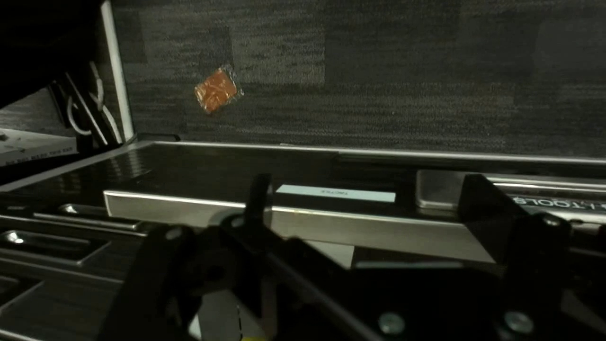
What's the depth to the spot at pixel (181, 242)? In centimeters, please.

10.1 centimeters

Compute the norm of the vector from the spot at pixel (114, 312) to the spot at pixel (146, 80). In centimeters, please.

126.5 centimeters

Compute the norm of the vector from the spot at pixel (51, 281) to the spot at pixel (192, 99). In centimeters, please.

86.6 centimeters

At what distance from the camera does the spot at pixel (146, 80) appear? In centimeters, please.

118.6 centimeters

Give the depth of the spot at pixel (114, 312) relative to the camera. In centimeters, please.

7.7 centimeters

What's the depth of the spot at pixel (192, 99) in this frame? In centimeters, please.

115.7 centimeters

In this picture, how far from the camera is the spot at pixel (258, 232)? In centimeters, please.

10.9 centimeters

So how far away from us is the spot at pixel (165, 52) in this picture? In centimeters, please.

114.4 centimeters

